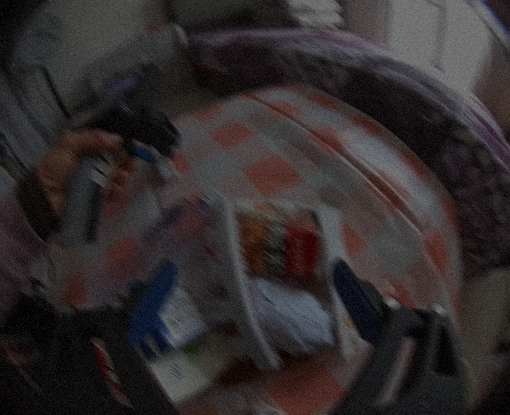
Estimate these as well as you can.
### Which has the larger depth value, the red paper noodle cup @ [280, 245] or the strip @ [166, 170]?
The strip.

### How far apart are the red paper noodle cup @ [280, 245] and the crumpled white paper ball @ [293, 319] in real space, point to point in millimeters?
Approx. 55 millimetres.

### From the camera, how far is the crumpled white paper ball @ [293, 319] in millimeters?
Approx. 118 millimetres.

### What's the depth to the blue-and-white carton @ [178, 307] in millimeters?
Approx. 127 millimetres.

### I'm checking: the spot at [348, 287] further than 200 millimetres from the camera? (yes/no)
No.

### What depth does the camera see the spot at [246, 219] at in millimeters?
Approx. 178 millimetres.

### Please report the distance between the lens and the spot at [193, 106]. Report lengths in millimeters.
Approx. 959 millimetres.

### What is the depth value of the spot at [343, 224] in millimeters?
Approx. 203 millimetres.

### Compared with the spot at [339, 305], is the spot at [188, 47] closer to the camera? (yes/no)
No.

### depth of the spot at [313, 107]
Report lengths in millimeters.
Approx. 337 millimetres.

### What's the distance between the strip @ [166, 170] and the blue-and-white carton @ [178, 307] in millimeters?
Approx. 196 millimetres.

